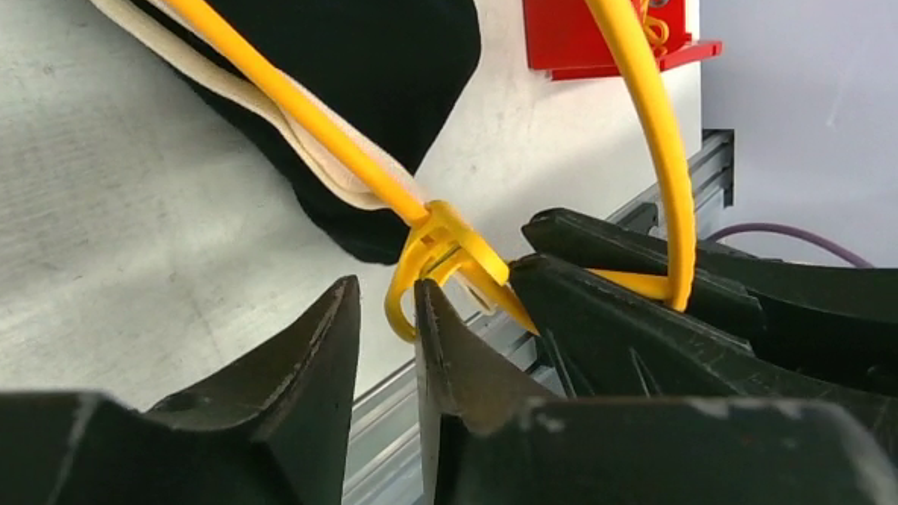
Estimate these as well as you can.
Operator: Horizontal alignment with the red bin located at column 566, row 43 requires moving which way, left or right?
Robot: Right
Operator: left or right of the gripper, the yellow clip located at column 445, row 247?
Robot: Right
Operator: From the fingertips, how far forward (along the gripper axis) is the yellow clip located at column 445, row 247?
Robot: 20 millimeters
